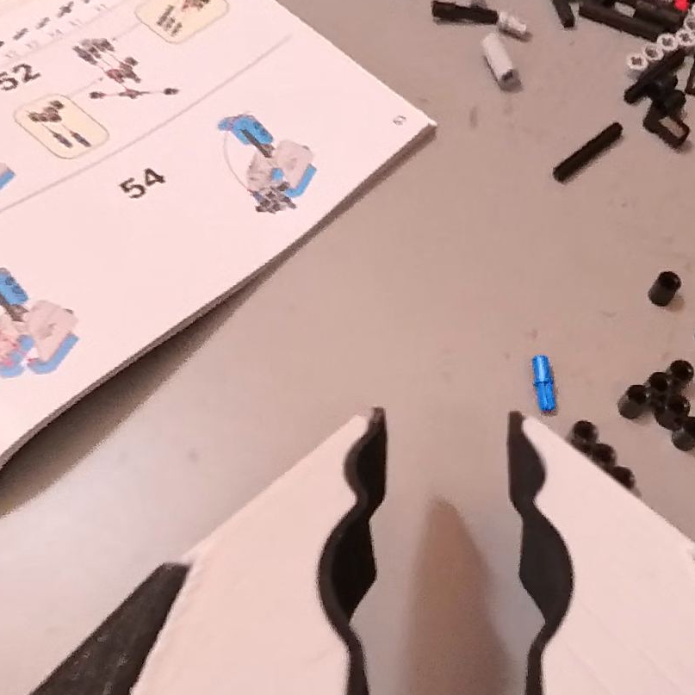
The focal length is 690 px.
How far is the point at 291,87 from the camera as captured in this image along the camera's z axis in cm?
24.9

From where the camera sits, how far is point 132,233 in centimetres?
21.6

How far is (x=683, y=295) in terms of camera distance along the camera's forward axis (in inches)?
8.23

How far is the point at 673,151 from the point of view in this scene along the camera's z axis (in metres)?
0.237

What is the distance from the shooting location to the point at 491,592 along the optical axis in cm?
16.6

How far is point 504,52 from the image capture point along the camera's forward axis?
0.248 meters

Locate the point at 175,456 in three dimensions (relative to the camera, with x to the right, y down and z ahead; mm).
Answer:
(-43, 31, 189)

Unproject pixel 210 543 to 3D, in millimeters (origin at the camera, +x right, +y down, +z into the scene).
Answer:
(-18, 29, 98)

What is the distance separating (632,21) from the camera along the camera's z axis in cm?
26.0

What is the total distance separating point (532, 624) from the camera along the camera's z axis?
0.162 metres

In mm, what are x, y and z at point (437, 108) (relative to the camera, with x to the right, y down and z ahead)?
(33, -74, 247)

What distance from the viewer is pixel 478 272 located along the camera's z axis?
215 mm
